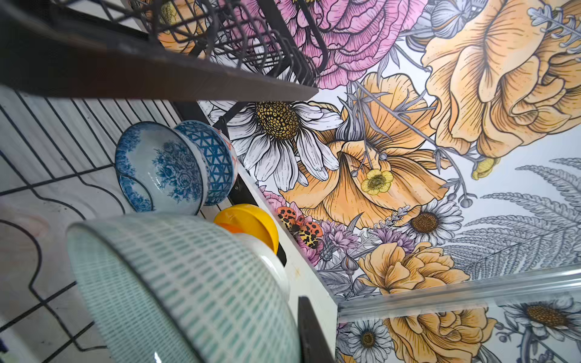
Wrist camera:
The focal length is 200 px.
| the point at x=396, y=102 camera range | 14.5 in |
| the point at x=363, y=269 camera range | 22.5 in |
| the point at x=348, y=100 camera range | 15.2 in |
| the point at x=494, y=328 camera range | 17.1 in |
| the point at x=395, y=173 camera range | 16.8 in |
